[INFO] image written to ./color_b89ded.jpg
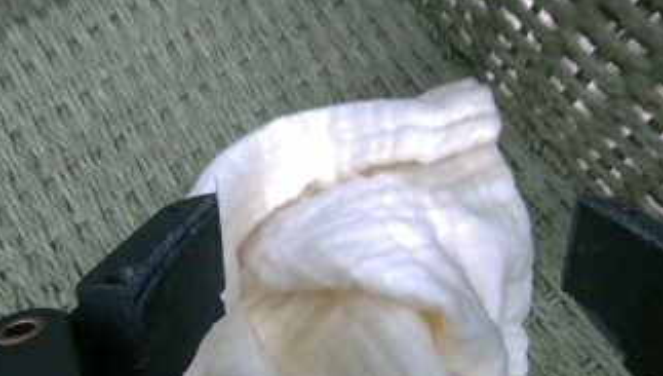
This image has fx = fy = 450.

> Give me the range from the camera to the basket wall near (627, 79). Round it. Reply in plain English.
Close to 0.12 meters.
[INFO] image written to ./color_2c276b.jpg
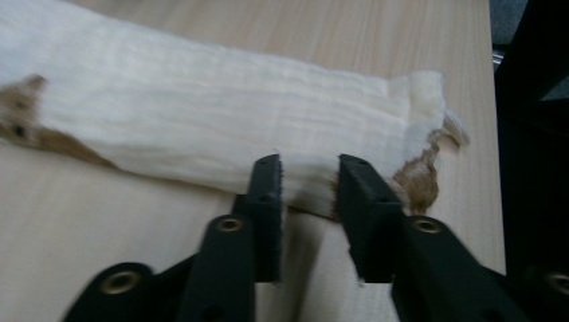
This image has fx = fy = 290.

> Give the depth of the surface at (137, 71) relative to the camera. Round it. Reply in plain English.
It's about 0.14 meters away.
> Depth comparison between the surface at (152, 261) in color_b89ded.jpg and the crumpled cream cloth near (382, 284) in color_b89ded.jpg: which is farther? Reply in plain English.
The crumpled cream cloth near (382, 284) in color_b89ded.jpg, it's more distant.
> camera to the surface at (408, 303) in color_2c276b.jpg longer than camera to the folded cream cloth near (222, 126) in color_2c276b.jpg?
No
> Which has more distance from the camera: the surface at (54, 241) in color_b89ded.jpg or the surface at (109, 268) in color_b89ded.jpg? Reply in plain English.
The surface at (54, 241) in color_b89ded.jpg, I'd say.
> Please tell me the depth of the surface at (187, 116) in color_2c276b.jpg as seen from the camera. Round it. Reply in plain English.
I'd estimate 0.12 meters.
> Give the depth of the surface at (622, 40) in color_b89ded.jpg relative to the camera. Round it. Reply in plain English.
Maybe 0.12 meters.
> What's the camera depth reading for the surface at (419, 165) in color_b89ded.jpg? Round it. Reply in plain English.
Somewhere near 0.16 meters.
